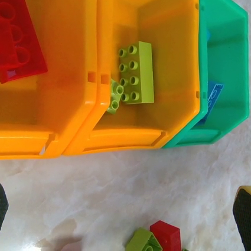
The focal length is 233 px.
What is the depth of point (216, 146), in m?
0.407
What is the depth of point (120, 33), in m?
0.263
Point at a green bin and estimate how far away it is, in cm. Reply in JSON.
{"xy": [227, 56], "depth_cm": 31.7}
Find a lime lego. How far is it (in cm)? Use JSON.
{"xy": [136, 72], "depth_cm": 24.1}
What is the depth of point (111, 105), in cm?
22.2
